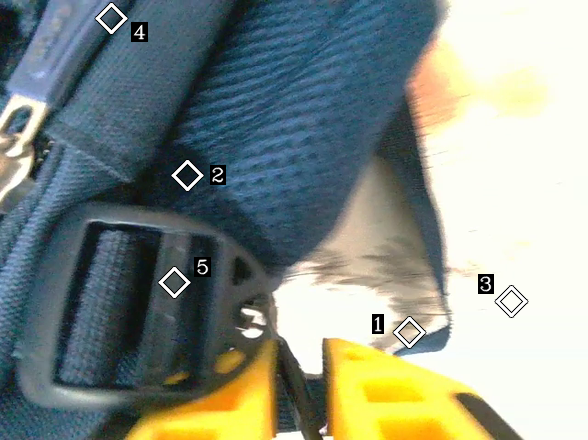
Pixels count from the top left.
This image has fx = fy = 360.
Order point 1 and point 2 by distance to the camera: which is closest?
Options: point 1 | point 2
point 2

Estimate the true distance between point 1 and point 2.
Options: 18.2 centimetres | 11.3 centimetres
11.3 centimetres

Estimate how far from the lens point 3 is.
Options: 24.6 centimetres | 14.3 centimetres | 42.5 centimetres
14.3 centimetres

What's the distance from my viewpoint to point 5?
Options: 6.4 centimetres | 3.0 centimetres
6.4 centimetres

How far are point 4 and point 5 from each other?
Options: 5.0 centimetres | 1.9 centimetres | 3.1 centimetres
5.0 centimetres

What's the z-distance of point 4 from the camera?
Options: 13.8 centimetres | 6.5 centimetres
6.5 centimetres

